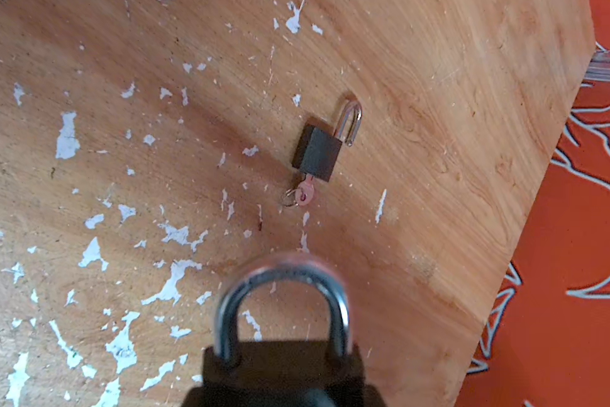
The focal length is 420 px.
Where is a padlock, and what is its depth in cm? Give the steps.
Pixel: (283, 392)
Endpoints: (202, 372), (363, 372)
Apparent span = 363 - 202 = 161 px
Real span ≈ 3.2 cm
Distance = focal length · real span / apparent span = 420 · 3.2 / 161 = 8.3 cm
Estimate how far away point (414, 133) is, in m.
0.374
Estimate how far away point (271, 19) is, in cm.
24.5
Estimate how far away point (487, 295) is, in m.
0.589
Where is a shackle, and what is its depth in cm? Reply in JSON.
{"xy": [312, 268], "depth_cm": 7.7}
